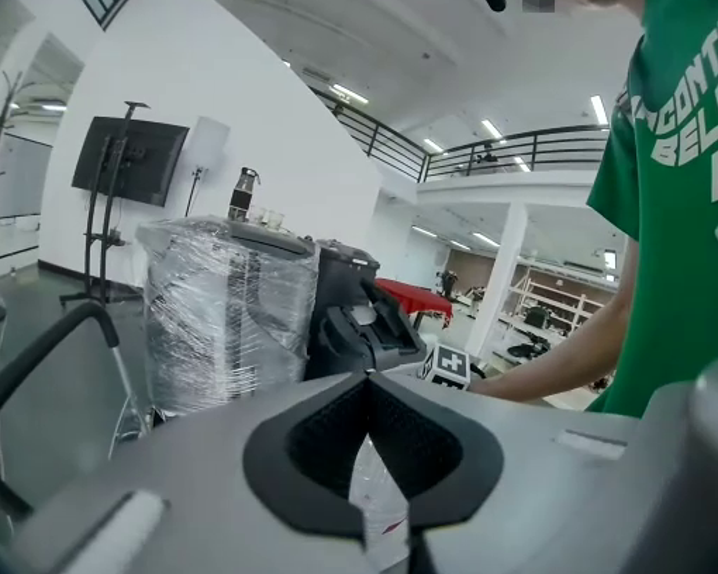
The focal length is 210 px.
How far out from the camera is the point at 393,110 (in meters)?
5.368

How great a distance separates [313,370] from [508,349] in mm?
2625

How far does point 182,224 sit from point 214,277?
20.9 centimetres

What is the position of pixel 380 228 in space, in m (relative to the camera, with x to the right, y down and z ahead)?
(0.569, -1.533, 5.427)

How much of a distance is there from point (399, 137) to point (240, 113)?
3.339 metres

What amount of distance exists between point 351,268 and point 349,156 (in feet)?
4.534

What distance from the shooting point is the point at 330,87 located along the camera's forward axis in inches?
180.67

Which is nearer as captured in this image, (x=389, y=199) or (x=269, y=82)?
(x=269, y=82)

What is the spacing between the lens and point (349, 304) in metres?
1.731

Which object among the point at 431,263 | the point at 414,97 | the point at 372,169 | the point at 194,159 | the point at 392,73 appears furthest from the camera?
the point at 431,263

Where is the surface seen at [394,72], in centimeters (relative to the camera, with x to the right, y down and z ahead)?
(88.3, -547.8, 387.6)

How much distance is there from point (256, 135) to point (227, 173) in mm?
464

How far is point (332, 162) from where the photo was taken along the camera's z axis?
206.2 centimetres

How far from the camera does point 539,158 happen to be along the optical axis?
2264mm

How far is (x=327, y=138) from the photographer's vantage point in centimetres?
194.5

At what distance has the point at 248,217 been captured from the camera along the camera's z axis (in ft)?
2.767

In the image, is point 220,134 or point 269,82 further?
point 269,82

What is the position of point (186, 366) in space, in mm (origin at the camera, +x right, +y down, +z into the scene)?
(-607, 292, 626)

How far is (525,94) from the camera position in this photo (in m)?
2.880

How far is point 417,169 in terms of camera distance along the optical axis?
4.409m

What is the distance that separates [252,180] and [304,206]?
1282mm

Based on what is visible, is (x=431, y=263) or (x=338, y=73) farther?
(x=431, y=263)

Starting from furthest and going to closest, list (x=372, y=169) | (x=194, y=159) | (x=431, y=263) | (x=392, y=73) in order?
(x=431, y=263) > (x=392, y=73) > (x=372, y=169) > (x=194, y=159)
